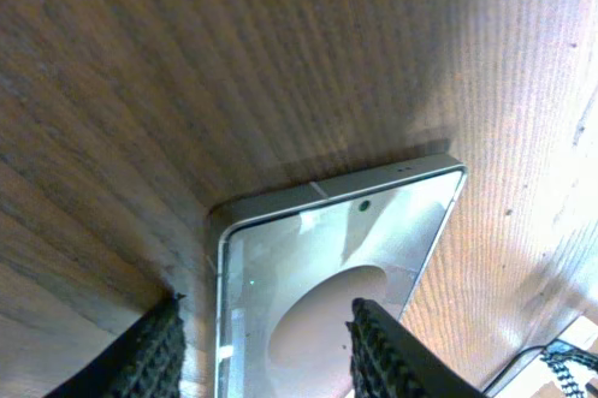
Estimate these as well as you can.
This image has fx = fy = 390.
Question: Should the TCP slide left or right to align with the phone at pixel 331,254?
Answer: Right

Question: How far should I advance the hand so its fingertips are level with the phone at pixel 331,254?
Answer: 1.6 cm

